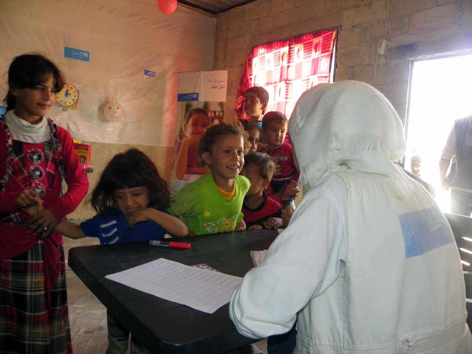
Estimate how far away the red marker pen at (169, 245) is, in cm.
125.8
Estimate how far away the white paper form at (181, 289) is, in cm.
90.7
